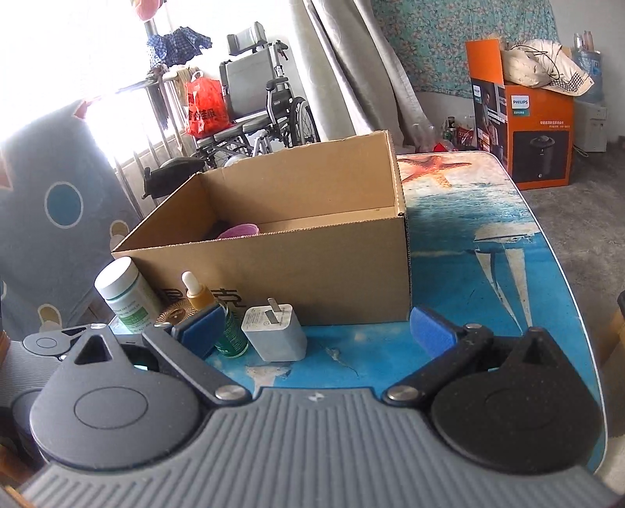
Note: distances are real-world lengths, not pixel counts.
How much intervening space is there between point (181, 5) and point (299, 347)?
2.58 meters

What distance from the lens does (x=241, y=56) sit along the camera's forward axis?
5.644 ft

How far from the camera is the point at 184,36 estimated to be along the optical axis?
1.22m

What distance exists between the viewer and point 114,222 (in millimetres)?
1284

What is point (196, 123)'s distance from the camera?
1378 mm

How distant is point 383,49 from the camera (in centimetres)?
110.4

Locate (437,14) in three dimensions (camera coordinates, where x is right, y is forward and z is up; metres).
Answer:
(0.782, 1.354, 1.458)

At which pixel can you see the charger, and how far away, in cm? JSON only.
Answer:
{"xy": [273, 332], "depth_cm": 23.4}

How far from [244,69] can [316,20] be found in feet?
2.64

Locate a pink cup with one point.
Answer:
[238, 231]

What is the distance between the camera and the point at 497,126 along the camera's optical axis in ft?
3.81

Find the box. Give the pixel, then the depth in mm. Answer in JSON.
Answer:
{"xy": [312, 269], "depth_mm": 239}

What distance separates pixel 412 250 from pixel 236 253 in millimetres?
213

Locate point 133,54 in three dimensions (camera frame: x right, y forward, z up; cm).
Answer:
(-139.5, 155.1, 140.2)

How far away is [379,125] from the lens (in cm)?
132.1

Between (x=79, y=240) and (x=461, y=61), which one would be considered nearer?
(x=79, y=240)

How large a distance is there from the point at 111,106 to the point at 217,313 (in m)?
1.84

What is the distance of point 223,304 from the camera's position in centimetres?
28.3

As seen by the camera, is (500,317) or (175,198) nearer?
(500,317)

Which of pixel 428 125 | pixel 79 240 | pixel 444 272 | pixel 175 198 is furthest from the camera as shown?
pixel 428 125
